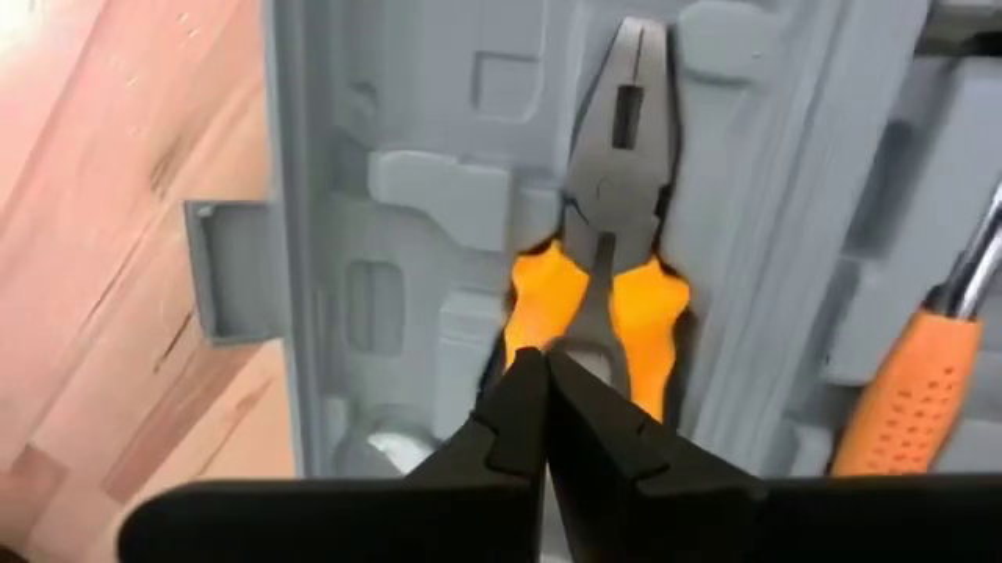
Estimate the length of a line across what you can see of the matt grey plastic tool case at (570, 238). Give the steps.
Actual size ≈ 20.4 cm
Opposite edges: (191, 238), (966, 238)
Size in the image = 966 - 191 = 775 px
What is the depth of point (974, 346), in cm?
13.1
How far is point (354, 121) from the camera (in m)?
0.138
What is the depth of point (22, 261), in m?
0.177
